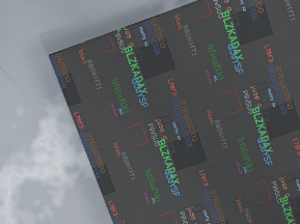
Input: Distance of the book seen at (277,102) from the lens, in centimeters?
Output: 22.6
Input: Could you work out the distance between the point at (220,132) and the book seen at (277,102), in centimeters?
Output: 3.8
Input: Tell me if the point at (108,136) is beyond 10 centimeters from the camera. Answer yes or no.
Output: yes
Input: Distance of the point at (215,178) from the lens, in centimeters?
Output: 23.3
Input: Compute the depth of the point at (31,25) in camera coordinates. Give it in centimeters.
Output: 23.1
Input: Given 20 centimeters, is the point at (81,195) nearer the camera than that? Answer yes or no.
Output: no
